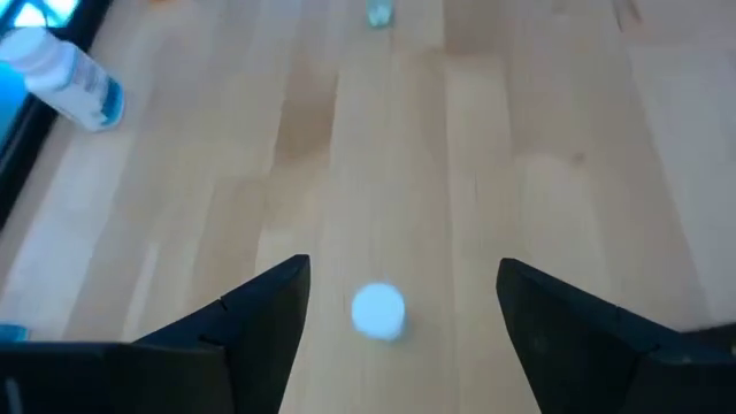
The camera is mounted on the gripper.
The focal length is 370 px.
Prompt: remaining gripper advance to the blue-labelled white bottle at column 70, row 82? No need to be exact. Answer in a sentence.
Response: The forward distance from the fingertips along the gripper's pointing direction to the blue-labelled white bottle at column 70, row 82 is 231 mm.

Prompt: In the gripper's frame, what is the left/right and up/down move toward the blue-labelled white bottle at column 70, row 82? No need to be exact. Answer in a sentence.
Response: In its own frame, the gripper should go toward the blue-labelled white bottle at column 70, row 82 by 264 mm to the left and 51 mm up.

